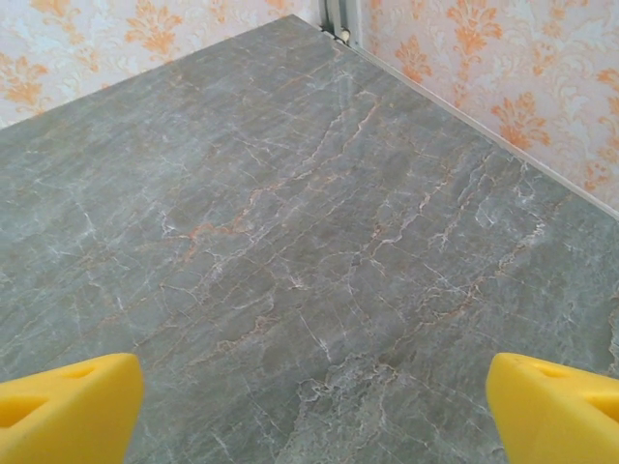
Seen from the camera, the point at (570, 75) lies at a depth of 9.9 inches.
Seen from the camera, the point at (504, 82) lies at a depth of 11.9 inches.
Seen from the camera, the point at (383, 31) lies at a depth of 16.3 inches.
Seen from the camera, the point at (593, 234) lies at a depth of 8.0 inches.
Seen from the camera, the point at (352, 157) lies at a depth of 10.7 inches.
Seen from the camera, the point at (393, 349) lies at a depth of 7.1 inches.
